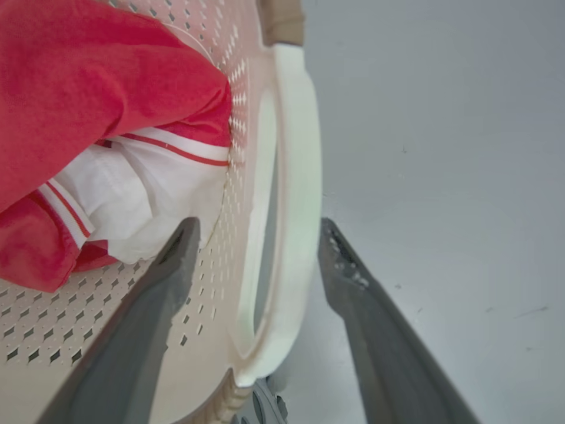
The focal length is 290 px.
How far is the spot at (206, 176) from where the picture was taken? Roughly is fine. approximately 20 cm
How far is the spot at (432, 184) from where the picture was taken? Roughly is fine. approximately 29 cm
How far is the spot at (30, 242) from where the picture was taken? Roughly is fine. approximately 16 cm
How far is the spot at (25, 102) from where the picture was taken? Roughly is fine. approximately 13 cm
How far is the spot at (16, 129) from where the picture was taken? Roughly is fine. approximately 13 cm
How far is the spot at (102, 275) from where the picture was taken? Roughly is fine. approximately 22 cm
Estimate how far from the lens the spot at (187, 158) is. Roughly is fine. approximately 19 cm
